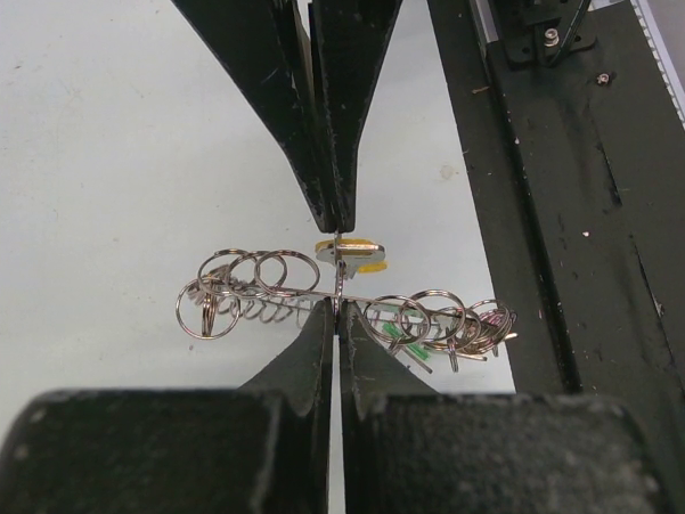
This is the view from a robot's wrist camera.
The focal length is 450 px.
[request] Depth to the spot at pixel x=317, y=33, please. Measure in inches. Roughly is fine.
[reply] Approx. 4 in.
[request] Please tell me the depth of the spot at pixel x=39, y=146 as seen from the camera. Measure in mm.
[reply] Approx. 472 mm.
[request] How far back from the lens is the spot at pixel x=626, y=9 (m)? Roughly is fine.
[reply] Approx. 0.36 m.
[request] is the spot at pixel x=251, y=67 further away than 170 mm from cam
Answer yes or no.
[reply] No.
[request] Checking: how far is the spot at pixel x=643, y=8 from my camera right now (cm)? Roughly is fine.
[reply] Approx. 36 cm.
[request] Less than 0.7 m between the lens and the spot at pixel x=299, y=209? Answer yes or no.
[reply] Yes.
